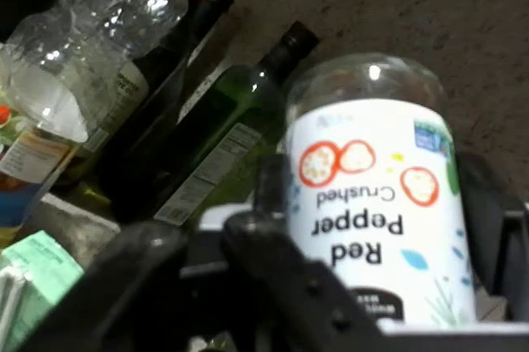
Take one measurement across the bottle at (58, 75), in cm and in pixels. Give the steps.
Real span ≈ 9.0 cm
Endpoints: (8, 39), (109, 113)
Span in the image = √((109 − 8)² + (113 − 39)²) = 125 px
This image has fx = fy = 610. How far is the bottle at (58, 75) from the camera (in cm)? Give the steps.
Distance = focal length × real span ÷ span in the image = 610 × 9.0 ÷ 125 = 43.9 cm
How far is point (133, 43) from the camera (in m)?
0.423
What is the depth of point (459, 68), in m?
0.590
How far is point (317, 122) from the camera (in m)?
0.158
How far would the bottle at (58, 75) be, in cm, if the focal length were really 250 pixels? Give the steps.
Distance = focal length × real span ÷ span in the image = 250 × 9.0 ÷ 125 = 18.0 cm
